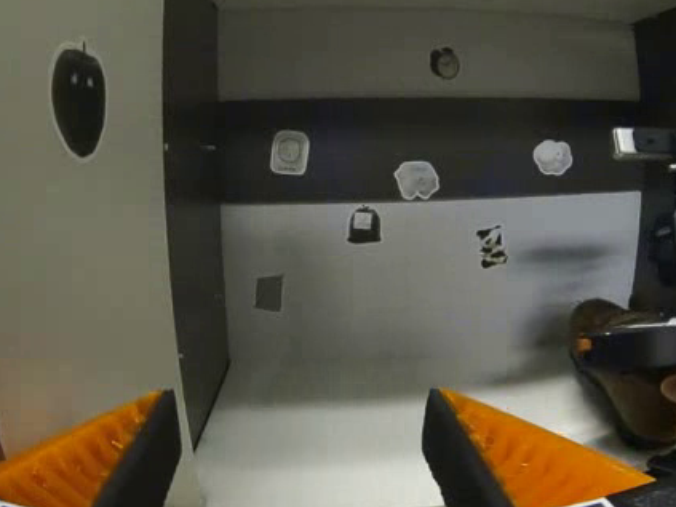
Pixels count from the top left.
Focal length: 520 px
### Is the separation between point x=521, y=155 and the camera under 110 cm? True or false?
true

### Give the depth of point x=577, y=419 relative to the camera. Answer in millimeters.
about 409 mm

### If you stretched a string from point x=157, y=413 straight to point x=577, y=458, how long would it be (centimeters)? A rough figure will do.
about 12 cm

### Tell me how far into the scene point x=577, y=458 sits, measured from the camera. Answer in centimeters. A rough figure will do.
about 11 cm

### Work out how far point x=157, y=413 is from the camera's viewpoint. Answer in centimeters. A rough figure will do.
about 14 cm

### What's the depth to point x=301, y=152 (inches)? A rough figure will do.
about 20 in

